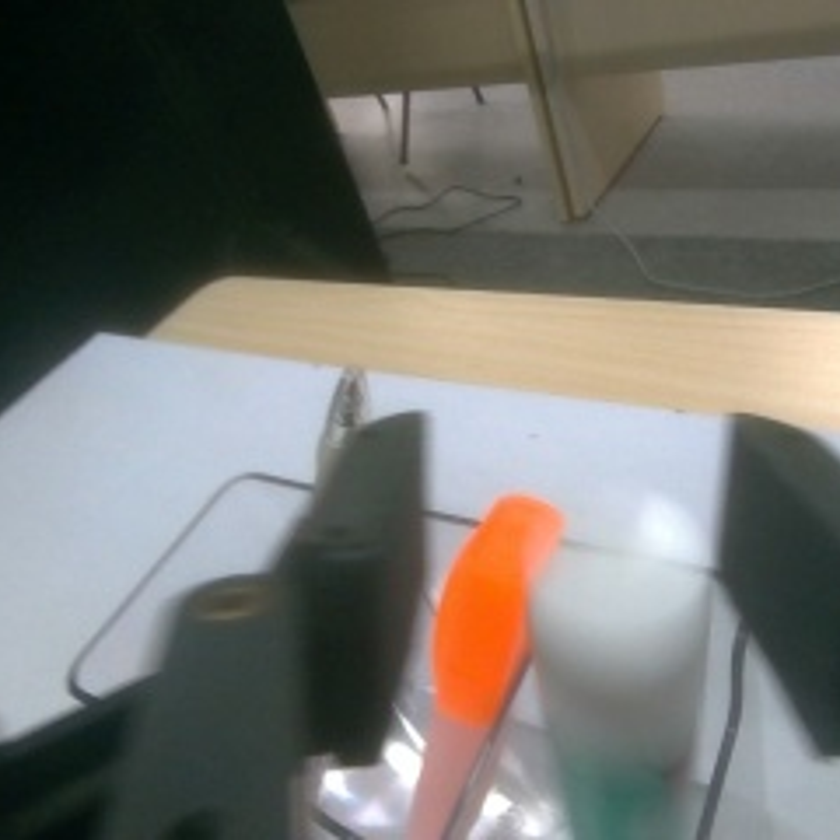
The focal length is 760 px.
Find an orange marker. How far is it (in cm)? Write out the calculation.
Position in the image: (477, 649)
Edges: (435, 658), (513, 680)
Span in pixels = √((513 − 435)² + (680 − 658)²) = 81 px
Actual span ≈ 1.5 cm
Depth = focal length × actual span ÷ span in pixels = 760 × 1.5 ÷ 81 = 14.1 cm
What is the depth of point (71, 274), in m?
0.895
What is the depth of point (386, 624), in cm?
7.8
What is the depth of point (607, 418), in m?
0.318
